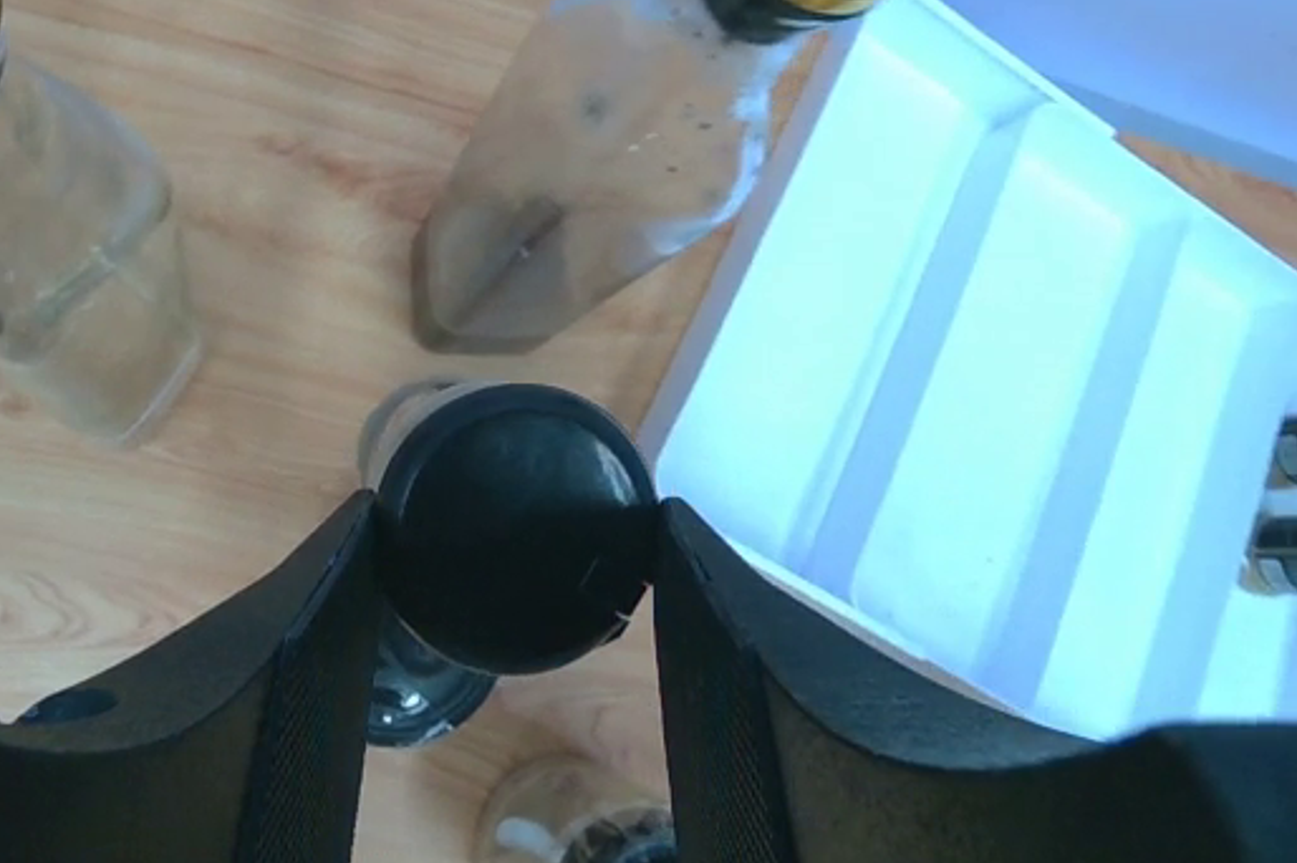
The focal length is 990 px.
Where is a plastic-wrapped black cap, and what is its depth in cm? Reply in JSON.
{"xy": [518, 495], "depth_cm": 13.5}
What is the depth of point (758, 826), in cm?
8.3
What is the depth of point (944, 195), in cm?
47.5
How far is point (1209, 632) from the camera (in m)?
0.473
